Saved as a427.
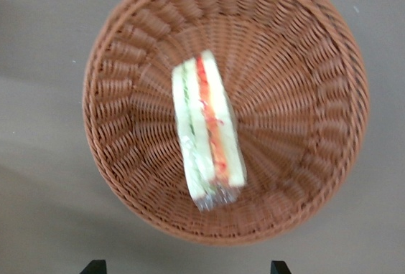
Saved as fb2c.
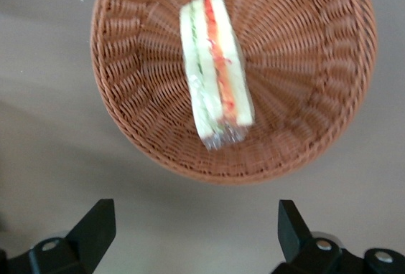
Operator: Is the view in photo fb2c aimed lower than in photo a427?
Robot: yes
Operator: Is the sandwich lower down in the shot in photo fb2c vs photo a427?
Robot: no
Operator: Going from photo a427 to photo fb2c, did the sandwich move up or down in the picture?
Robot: up
